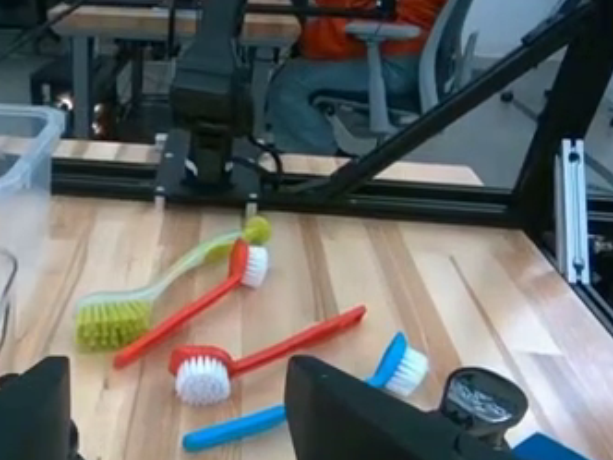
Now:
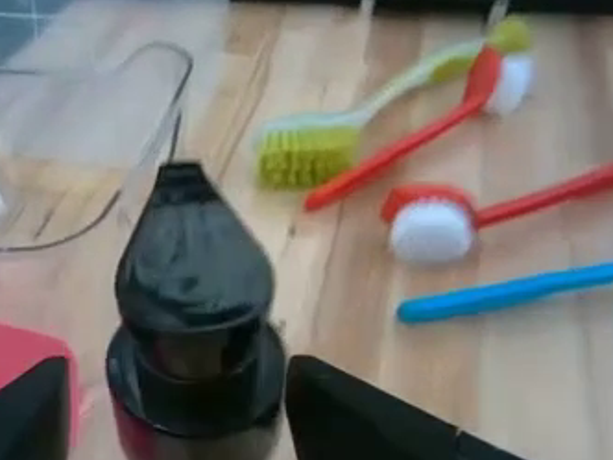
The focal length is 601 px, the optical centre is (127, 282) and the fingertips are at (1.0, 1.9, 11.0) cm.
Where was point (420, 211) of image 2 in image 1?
[192, 367]
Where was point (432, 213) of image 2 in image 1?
[201, 368]
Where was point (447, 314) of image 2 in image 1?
[217, 442]
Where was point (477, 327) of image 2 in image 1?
[239, 449]
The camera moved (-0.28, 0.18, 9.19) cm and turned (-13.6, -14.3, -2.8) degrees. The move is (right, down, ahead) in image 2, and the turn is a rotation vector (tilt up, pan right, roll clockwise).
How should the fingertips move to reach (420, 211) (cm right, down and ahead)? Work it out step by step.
In image 1: (192, 367)
Lens distortion: small
Corrected for the turn = (192, 367) rotated by (13.6, 14.3, 2.8) degrees = (350, 231)
Disparity in x = 350 - 420 = -70 px
Pixels from centre = 350 - 127 = 223 px
Depth = (focal length × move right - pixels from centre × move ahead) / disparity = (601 × (-0.28) - 223 × 9.19) / (-70) = (-168.28 - 2049.37) / (-70) = -2217.65 / (-70) = 31.7 cm
Right of the camera ≈ 15.6 cm
Down from the camera ≈ -3.8 cm
Offset = (right, down, depth) - fingertips = (15.6, -3.8, 31.7) - (1.0, 1.9, 11.0) = (14.6, -5.7, 20.7) cm
Between the fingers? no
